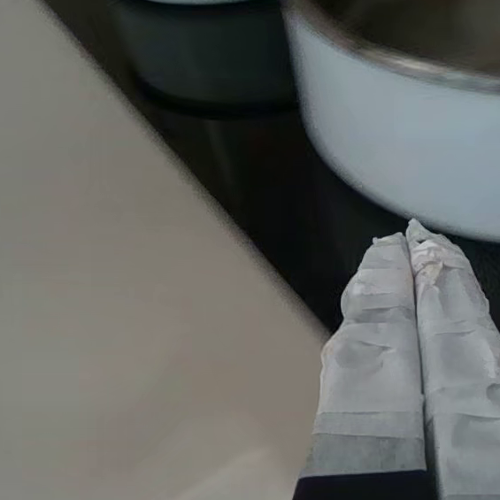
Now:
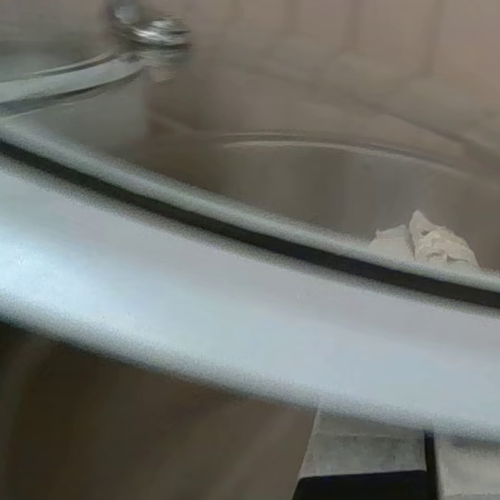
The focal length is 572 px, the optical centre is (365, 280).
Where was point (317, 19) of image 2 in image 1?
out of view
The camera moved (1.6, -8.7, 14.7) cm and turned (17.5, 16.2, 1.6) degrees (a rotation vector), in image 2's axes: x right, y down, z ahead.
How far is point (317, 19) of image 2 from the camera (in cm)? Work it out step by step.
Match in image 1: out of view, so can't triangulate
Depth by eye ≈ 48.1 cm
